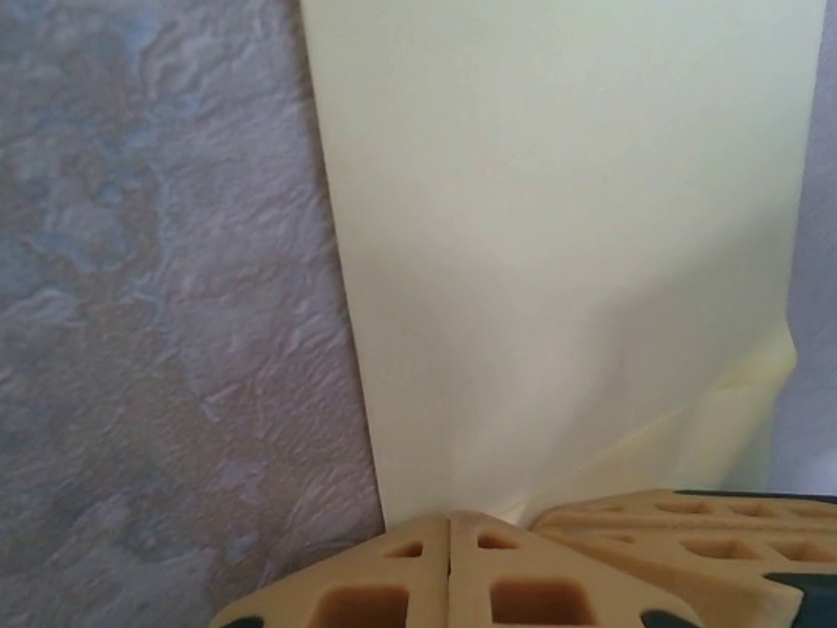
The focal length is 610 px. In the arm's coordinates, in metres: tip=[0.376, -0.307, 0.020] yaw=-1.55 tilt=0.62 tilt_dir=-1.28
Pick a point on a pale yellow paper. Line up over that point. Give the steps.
Pale yellow paper: at (563, 127)
Going straight down, the gripper lands at: (443, 538)
Offset right in the image ~ 0.018 m
Offset up in the image ~ 0.061 m
Image right, in the arm's axes = (cos(yaw), sin(yaw)) = (cos(-1.55), sin(-1.55)) = (0.021, -1.000)
Image up, in the arm's axes = (-sin(yaw), cos(yaw)) = (1.000, 0.021)
Move = offset right * image right + offset up * image up = 0.018 * (0.021, -1.000) + 0.061 * (1.000, 0.021) = (0.061, -0.017) m
Goal = tip + move = (0.376, -0.307) + (0.061, -0.017) = (0.437, -0.324) m
Distance to move = sqrt(0.061**2 + (-0.017)**2) = 0.063 m
Lined up already (within 0.02 m)? 0.063 >= 0.02, so no
